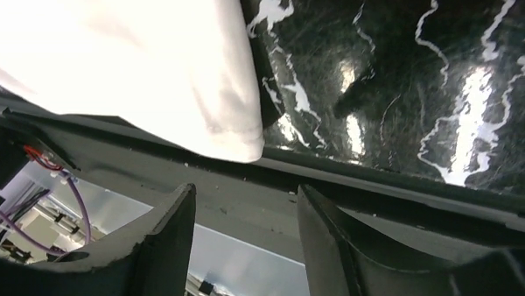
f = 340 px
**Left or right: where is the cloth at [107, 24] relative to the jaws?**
left

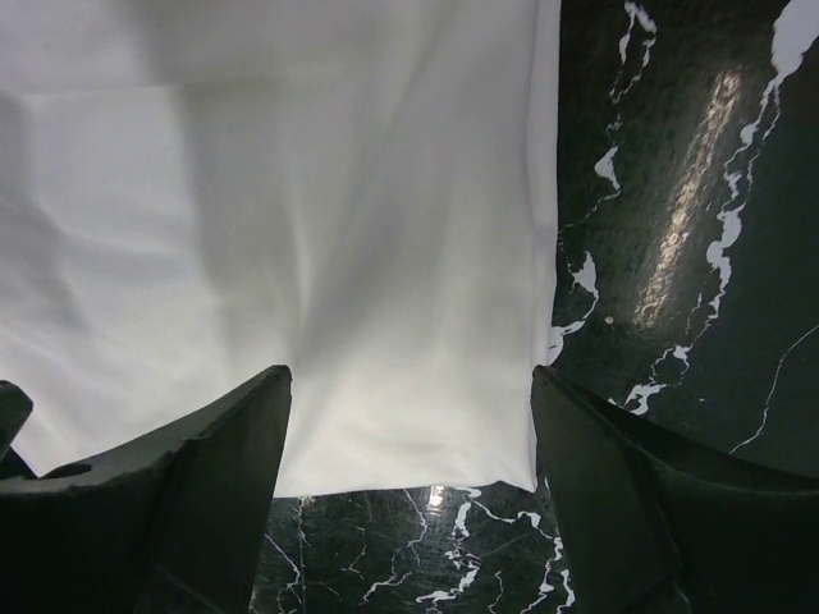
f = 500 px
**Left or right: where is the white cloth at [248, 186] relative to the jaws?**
left

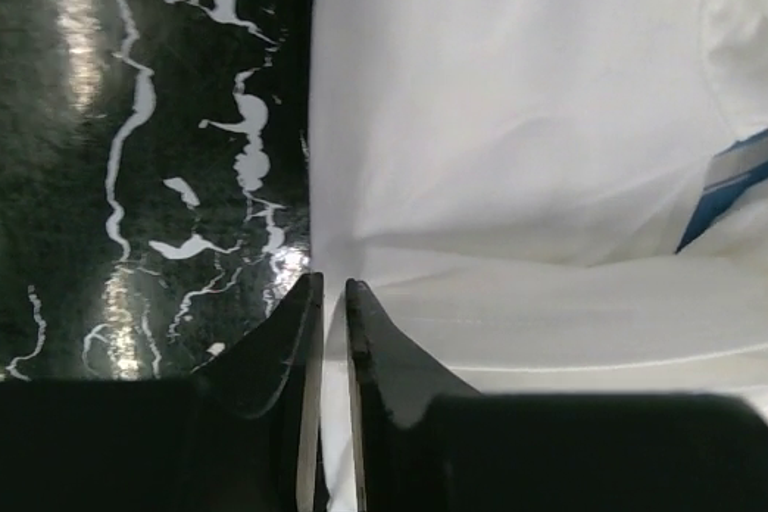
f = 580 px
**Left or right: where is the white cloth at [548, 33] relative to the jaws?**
right

